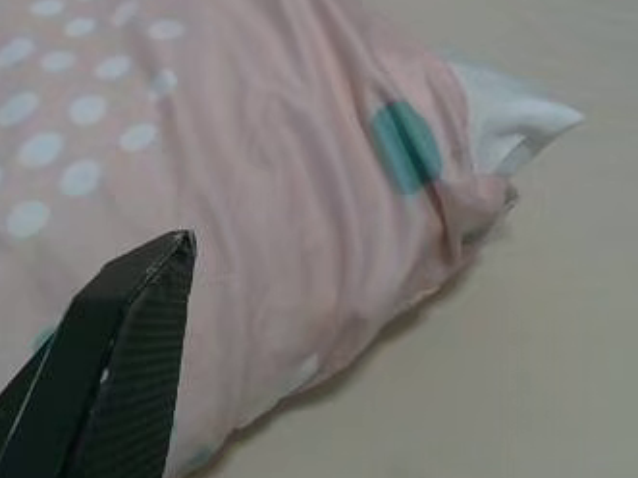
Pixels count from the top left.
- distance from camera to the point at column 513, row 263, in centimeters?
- 40.9 centimeters
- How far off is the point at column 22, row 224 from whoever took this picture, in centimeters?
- 27.7 centimeters
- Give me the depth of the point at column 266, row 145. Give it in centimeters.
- 29.3 centimeters
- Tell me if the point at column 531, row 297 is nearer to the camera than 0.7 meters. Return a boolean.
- true
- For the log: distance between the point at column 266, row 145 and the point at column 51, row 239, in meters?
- 0.083 meters
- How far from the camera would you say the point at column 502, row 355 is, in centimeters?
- 38.0 centimeters
